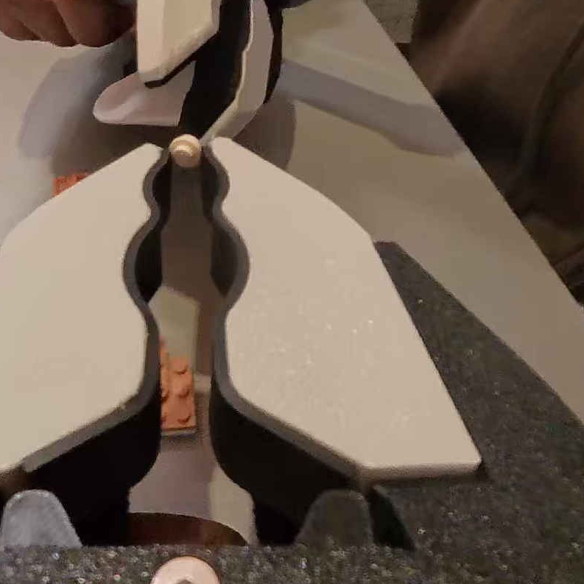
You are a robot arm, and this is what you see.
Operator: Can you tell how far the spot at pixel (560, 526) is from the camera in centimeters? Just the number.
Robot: 6.9
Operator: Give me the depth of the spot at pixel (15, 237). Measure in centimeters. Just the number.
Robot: 9.1
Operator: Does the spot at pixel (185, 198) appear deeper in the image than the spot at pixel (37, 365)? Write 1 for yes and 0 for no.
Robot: 1
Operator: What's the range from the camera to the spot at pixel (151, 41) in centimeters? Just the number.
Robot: 12.9
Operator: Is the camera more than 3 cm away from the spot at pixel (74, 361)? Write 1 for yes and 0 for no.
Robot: 1
